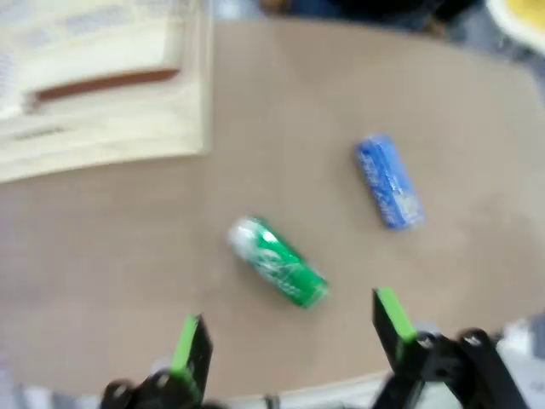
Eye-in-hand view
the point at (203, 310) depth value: 16 in
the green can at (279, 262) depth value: 14 in
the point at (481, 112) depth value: 20 in
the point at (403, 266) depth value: 18 in
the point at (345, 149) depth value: 18 in
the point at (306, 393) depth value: 16 in
